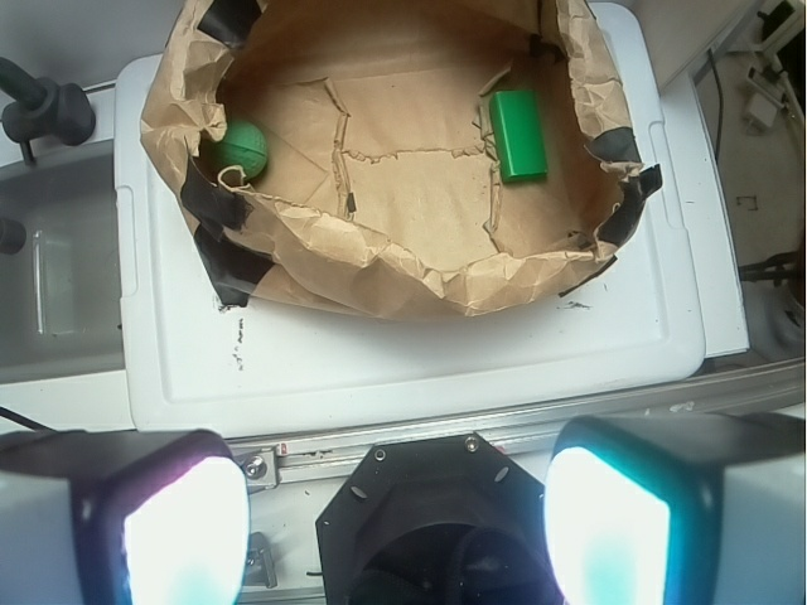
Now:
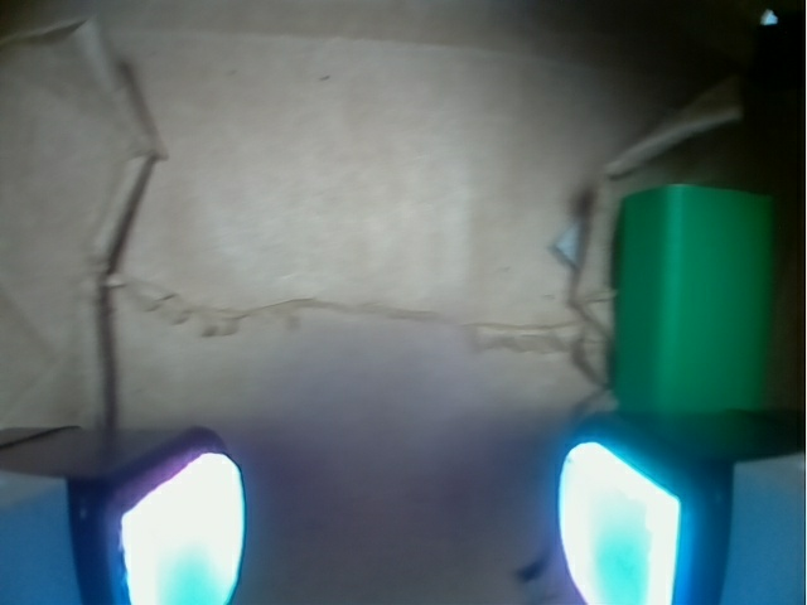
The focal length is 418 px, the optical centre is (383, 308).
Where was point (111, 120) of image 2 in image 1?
[333, 107]
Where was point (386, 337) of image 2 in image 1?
[425, 156]
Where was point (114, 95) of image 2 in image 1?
[332, 99]
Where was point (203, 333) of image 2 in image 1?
[370, 162]
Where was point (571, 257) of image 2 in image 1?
[478, 124]
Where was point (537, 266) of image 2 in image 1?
[468, 129]
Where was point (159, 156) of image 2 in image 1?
[349, 115]
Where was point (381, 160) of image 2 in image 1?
[414, 106]
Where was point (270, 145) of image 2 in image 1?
[381, 107]
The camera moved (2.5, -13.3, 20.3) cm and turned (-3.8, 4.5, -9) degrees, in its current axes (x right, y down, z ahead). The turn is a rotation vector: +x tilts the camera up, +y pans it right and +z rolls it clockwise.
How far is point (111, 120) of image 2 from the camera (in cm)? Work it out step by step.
Match in image 1: (333, 107)
Lens distortion: too large to triangulate
Estimated depth ≈ 8.7 cm
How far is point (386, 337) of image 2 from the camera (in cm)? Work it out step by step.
Match in image 1: (425, 156)
Lens distortion: small
With the camera's turn undone = (425, 156) rotated by (3.8, -4.5, 9) degrees = (419, 131)
Disparity in y = 131 − 337 = -206 px
Pixels from centre = 131 − 308 = -177 px
Depth = (focal length × move down − pixels from centre × move ahead) / disparity = (418 × (-13.3) − (-177) × 20.3) / (-206) = (-5559.4 − (-3593.1)) / (-206) = -1966.3 / (-206) = 9.5 cm
